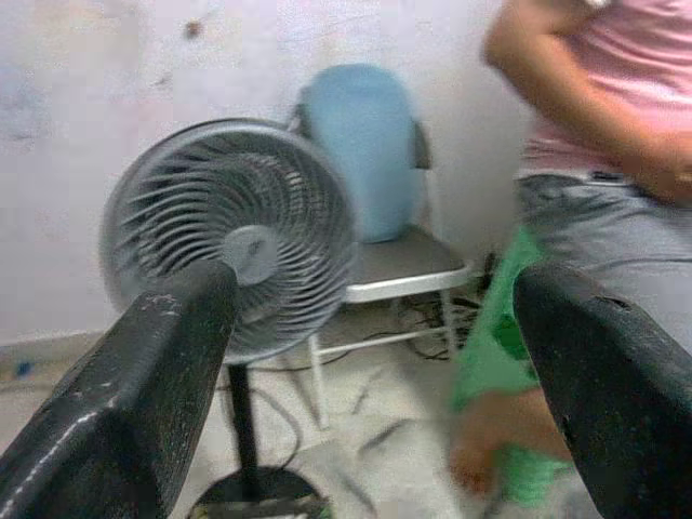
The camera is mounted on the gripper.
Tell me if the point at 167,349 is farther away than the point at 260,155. no
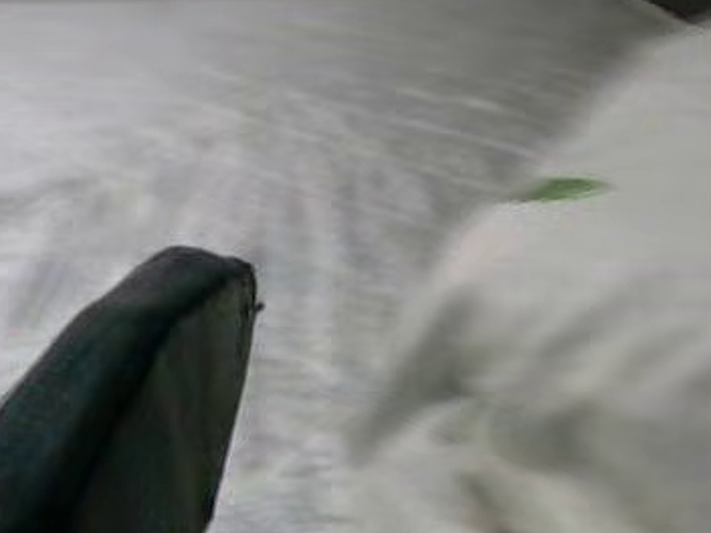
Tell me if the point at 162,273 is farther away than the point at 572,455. no
